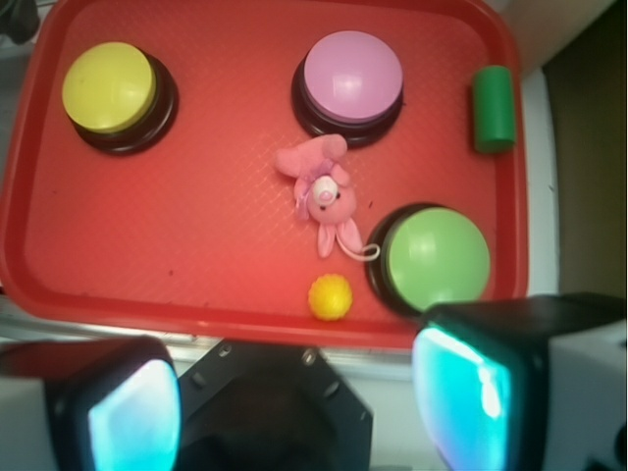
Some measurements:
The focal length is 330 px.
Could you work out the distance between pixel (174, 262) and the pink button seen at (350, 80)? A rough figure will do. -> 0.21 m.
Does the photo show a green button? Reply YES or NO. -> YES.
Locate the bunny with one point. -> (323, 191)
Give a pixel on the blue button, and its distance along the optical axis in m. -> Not in view.
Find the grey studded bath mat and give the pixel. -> Not found.
